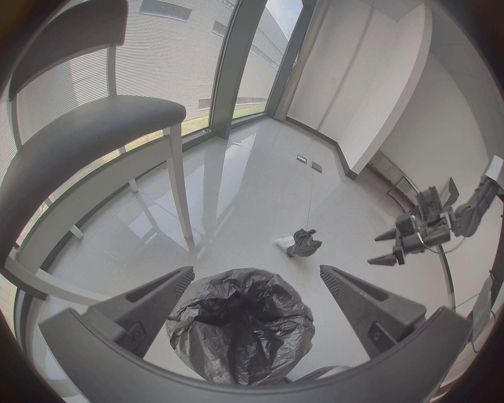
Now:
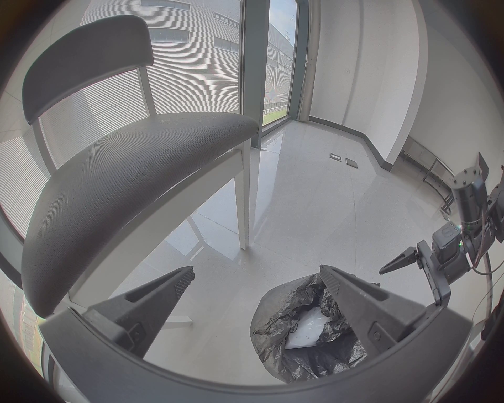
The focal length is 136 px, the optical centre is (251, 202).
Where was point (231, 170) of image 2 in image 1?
[157, 156]
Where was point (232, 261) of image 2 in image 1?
[175, 249]
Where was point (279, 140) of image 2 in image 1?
[252, 135]
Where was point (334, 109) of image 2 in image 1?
[312, 113]
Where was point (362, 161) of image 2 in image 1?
[328, 167]
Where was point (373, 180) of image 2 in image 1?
[335, 186]
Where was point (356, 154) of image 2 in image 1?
[324, 159]
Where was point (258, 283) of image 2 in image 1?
[197, 274]
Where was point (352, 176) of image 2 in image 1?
[314, 179]
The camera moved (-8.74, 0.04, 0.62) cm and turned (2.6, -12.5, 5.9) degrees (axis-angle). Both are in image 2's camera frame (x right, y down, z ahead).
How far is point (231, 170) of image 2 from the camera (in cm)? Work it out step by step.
Match in image 1: (157, 156)
Lens distortion: too large to triangulate
Depth by eye ≈ 22.4 cm
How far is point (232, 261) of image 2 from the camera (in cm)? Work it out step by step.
Match in image 1: (175, 249)
Lens distortion: too large to triangulate
Depth by eye ≈ 47.2 cm
